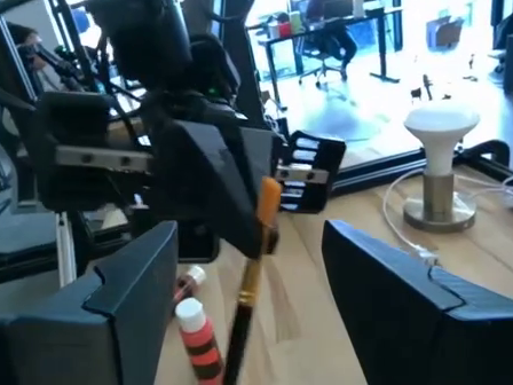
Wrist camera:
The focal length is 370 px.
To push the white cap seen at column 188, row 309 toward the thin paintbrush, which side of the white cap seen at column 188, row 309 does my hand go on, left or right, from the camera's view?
Left
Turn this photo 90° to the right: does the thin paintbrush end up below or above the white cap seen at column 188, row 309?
Below
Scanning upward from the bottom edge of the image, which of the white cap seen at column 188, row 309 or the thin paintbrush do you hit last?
The thin paintbrush
